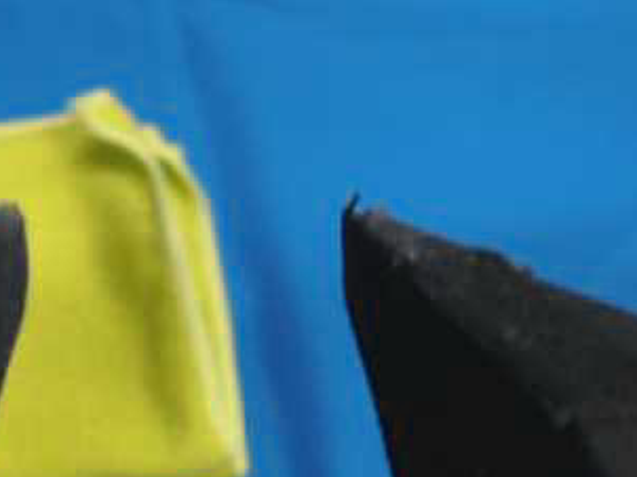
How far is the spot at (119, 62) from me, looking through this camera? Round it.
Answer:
52 cm
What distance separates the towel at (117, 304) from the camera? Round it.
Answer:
43 cm
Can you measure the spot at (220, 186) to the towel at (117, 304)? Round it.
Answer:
7 cm
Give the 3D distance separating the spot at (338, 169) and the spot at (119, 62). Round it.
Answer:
10 cm
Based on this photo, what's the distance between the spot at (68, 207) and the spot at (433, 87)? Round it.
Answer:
15 cm
